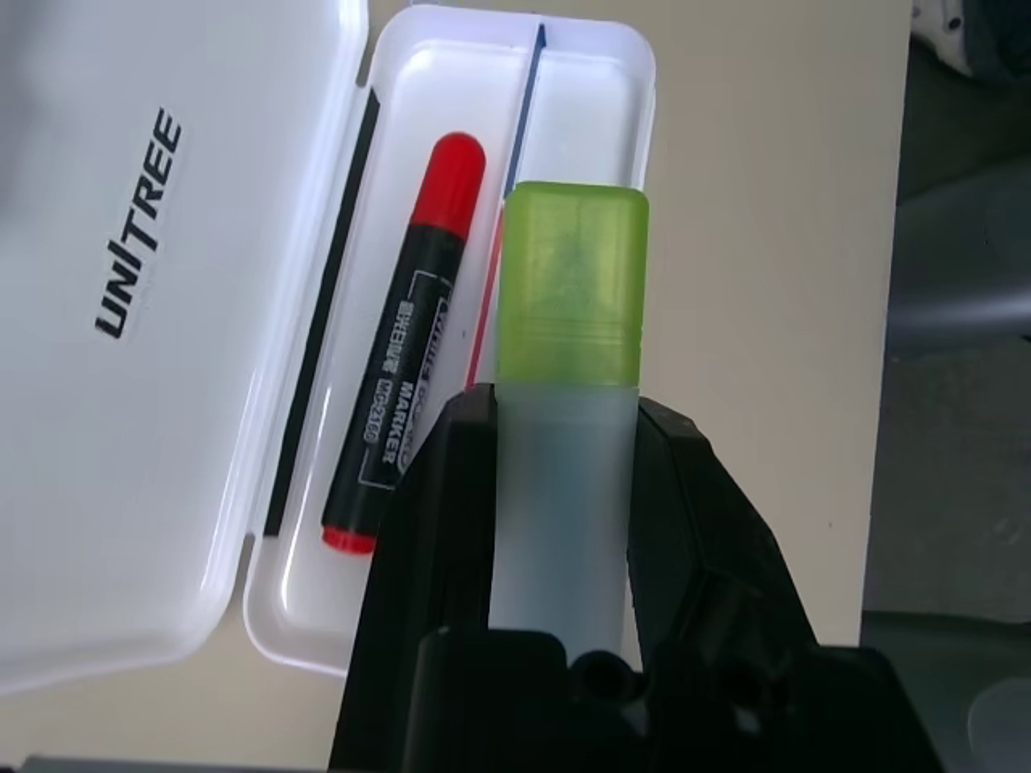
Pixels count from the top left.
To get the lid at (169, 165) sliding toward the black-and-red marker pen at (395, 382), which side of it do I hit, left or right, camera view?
left
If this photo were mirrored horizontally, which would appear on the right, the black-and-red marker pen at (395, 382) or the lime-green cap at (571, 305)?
the black-and-red marker pen
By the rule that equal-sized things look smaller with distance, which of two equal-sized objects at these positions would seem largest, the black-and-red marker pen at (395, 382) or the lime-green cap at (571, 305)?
the lime-green cap
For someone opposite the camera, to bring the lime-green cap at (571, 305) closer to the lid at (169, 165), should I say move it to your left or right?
right
